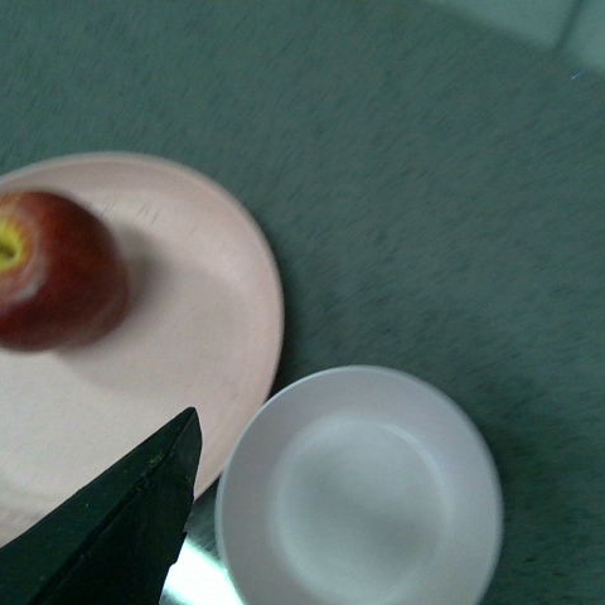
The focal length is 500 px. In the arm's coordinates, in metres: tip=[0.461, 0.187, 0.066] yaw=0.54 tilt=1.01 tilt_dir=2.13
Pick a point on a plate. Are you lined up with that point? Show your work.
Plate: at (359, 494)
Where the gripper would land if it went straight down: (376, 512)
Error right in the image ≈ -0.009 m
Error up in the image ≈ 0.009 m
Image right, in the arm's axes = (cos(yaw), sin(yaw)) = (cos(0.54), sin(0.54)) = (0.858, 0.514)
Image up, in the arm's axes = (-sin(yaw), cos(yaw)) = (-0.514, 0.858)
Move = error right × image right + error up × image up = -0.009 × (0.858, 0.514) + 0.009 × (-0.514, 0.858) = (-0.012, 0.003) m
Target = tip + move = (0.461, 0.187) + (-0.012, 0.003) = (0.449, 0.190) m
Length of the move = √((-0.012)² + 0.003²) = 0.012 m
Lined up (within 0.02 m)? 0.012 < 0.02, so yes
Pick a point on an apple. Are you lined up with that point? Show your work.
Apple: at (40, 276)
Where the gripper would land if it went straight down: (376, 512)
Error right in the image ≈ -0.153 m
Error up in the image ≈ 0.089 m
Image right, in the arm's axes = (cos(yaw), sin(yaw)) = (cos(0.54), sin(0.54)) = (0.858, 0.514)
Image up, in the arm's axes = (-sin(yaw), cos(yaw)) = (-0.514, 0.858)
Move = error right × image right + error up × image up = -0.153 × (0.858, 0.514) + 0.089 × (-0.514, 0.858) = (-0.177, -0.002) m
Target = tip + move = (0.461, 0.187) + (-0.177, -0.002) = (0.284, 0.185) m
Length of the move = √((-0.177)² + (-0.002)²) = 0.177 m
Lined up (within 0.02 m)? 0.177 ≥ 0.02, so no
